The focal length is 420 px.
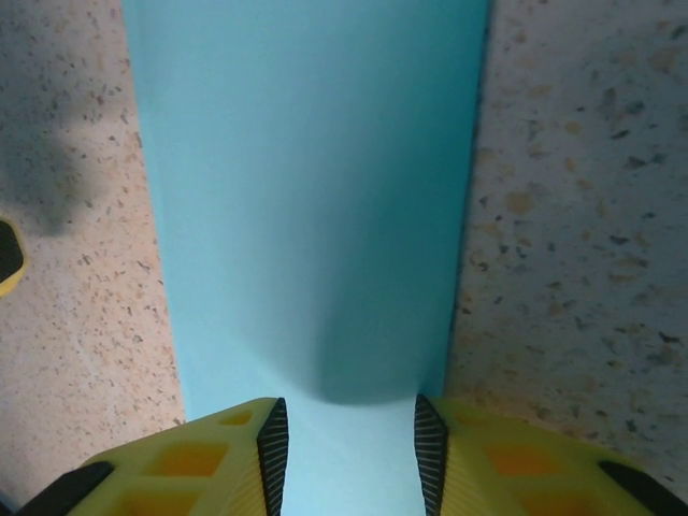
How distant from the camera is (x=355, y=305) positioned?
0.100 m

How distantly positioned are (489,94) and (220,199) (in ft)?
0.243

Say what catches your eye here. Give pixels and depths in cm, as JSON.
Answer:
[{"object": "paper", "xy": [301, 194], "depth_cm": 9.9}]

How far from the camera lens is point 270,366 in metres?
0.125

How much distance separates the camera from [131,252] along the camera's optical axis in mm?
147

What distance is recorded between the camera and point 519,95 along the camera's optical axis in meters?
0.069

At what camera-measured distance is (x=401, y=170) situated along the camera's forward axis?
0.276 ft

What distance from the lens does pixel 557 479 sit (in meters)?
0.058

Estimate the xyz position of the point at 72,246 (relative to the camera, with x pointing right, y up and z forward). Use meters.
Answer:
(-0.112, 0.006, 0.171)

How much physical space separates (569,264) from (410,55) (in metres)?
0.047

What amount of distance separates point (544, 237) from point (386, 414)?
0.059 m

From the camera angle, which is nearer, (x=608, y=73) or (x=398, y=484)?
(x=608, y=73)

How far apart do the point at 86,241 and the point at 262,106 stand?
108mm

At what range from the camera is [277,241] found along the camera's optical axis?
0.108 m

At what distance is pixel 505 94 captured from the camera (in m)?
0.070

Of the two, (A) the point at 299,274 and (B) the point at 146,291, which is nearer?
(A) the point at 299,274

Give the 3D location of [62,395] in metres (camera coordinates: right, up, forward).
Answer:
(-0.157, -0.074, 0.231)

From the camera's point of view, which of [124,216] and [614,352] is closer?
[614,352]
